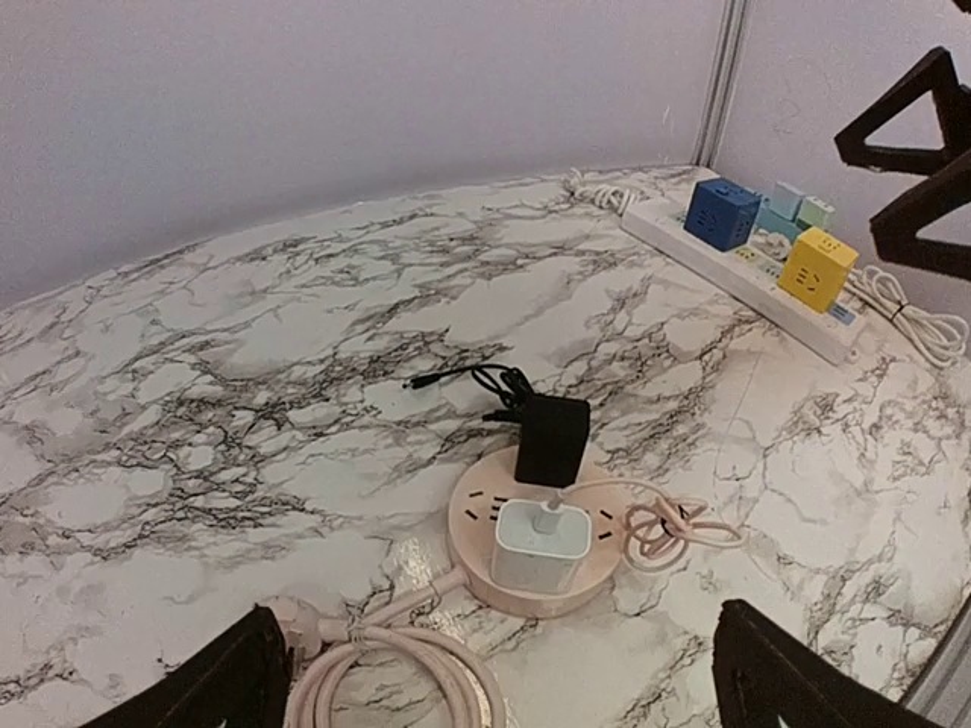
Query: To center the gripper on the white charger, go left or right?
Result: right
Query: Should you shift left or right to be lined up with the black adapter at (554, 433)?
Result: right
Query: For this image, determine the depth of the black adapter at (554, 433).
Result: 10.1 inches
